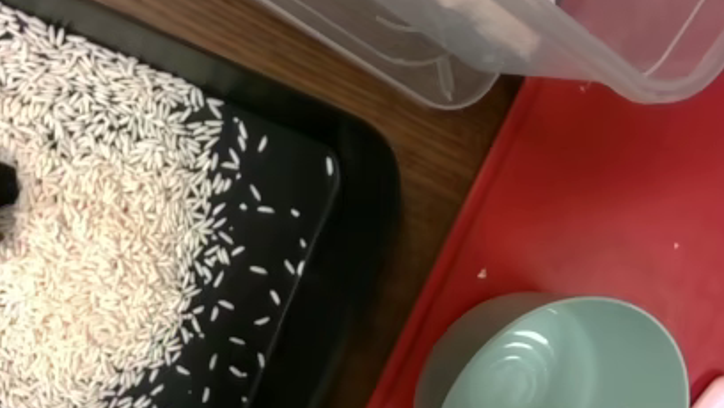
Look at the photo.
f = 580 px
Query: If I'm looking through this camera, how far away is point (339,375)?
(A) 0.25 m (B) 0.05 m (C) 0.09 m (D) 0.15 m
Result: (A) 0.25 m
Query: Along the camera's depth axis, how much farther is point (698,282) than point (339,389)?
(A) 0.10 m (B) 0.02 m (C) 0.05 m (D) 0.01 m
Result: (C) 0.05 m
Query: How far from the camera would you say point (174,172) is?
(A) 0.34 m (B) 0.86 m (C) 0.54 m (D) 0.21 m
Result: (D) 0.21 m
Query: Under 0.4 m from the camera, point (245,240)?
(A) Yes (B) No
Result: (A) Yes
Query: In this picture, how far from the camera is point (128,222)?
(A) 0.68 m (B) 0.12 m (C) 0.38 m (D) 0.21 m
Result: (D) 0.21 m
